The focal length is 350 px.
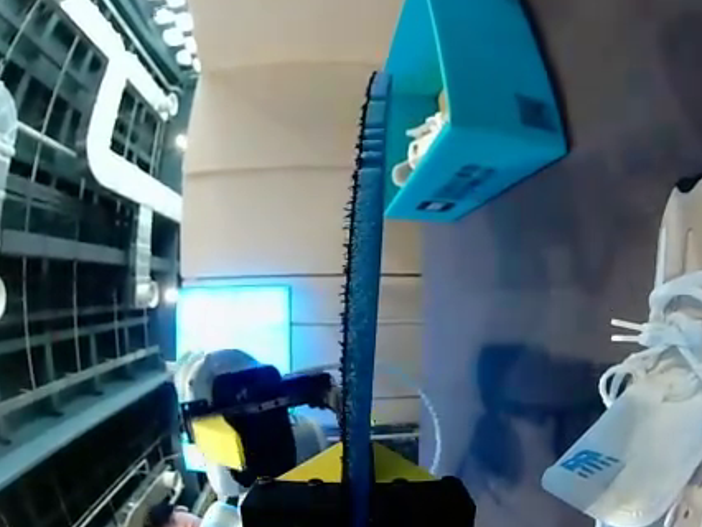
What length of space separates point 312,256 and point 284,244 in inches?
6.86

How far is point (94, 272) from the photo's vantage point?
5.03 meters

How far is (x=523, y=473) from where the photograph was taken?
0.35 meters

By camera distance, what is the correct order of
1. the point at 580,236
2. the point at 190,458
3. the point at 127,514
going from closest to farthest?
1. the point at 580,236
2. the point at 190,458
3. the point at 127,514

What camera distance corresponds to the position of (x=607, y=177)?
25.4cm

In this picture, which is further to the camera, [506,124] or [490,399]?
[490,399]

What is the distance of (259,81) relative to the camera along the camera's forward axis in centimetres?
199.4

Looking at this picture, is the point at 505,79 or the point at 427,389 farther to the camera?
the point at 427,389

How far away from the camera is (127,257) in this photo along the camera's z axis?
18.307 feet

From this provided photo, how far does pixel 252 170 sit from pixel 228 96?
57.9 cm

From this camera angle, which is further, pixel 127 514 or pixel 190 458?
pixel 127 514

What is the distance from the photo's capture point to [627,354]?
22.2 centimetres

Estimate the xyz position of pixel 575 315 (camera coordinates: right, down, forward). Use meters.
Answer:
(0.232, 0.045, 0.302)

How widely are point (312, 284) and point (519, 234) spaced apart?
1608 mm

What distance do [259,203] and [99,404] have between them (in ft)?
18.04

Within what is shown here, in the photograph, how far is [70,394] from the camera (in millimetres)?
4286

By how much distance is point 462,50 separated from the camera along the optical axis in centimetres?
30.7

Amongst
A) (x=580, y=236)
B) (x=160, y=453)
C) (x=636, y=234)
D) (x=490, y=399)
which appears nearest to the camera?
(x=636, y=234)

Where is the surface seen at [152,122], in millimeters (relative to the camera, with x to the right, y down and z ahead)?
(-3729, -2829, 5465)

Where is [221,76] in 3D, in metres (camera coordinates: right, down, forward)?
(-0.853, -1.284, 1.975)

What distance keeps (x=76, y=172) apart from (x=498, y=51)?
5689 mm

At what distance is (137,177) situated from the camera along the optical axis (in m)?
4.72

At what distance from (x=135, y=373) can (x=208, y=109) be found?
6.19m
